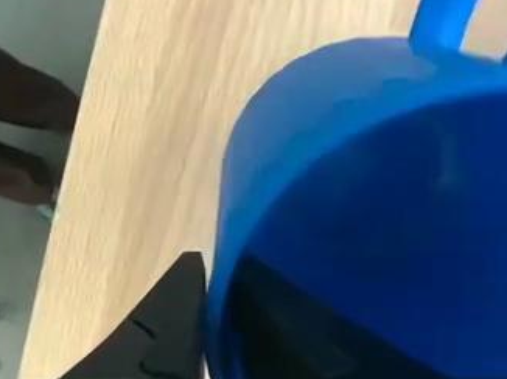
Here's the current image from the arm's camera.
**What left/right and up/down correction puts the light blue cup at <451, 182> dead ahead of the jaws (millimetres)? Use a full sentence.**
Aiming the tool tip at the light blue cup at <451, 182> without moving forward requires 60 mm to the right and 11 mm up.

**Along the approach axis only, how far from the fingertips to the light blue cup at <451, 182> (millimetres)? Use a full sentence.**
The gripper's remaining advance to be level with the light blue cup at <451, 182> is 27 mm.

